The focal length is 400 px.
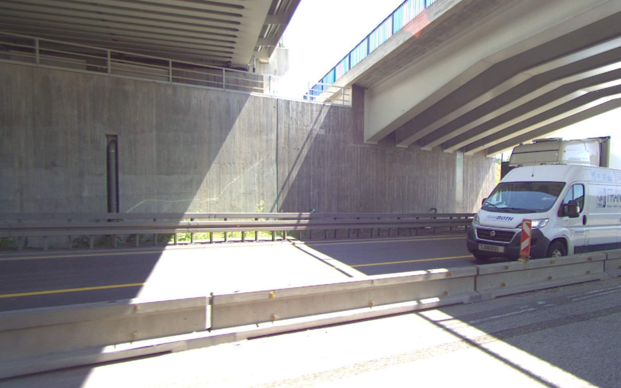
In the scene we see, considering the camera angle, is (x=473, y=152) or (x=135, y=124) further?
(x=473, y=152)

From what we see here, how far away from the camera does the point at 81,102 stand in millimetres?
14712

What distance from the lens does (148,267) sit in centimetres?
784

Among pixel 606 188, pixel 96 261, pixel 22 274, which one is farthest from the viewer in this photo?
pixel 606 188

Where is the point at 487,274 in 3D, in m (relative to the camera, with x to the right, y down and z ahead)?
(2.81, 1.23, 6.12)

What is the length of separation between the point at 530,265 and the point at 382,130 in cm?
1355

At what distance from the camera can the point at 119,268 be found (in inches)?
296

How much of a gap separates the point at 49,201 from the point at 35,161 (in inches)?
54.1

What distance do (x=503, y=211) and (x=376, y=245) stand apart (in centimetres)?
377

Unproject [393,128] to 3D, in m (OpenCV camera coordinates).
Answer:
(4.63, -3.51, 21.94)

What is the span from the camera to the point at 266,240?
11.9 m

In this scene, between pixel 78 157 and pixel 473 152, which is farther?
pixel 473 152

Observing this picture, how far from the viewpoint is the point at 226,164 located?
17365 millimetres

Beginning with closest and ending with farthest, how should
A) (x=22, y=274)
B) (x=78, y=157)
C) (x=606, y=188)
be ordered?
(x=22, y=274)
(x=606, y=188)
(x=78, y=157)

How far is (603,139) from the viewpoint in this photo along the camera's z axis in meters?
15.5

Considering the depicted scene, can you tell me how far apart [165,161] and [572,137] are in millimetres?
16166

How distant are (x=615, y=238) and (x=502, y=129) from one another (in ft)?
43.2

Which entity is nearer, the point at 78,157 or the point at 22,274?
the point at 22,274

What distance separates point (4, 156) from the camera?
13705mm

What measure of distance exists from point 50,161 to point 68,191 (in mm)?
1135

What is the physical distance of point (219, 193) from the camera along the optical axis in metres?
17.3

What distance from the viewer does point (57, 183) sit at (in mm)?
14438

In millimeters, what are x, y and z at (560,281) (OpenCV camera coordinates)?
(4630, 1561, 7100)
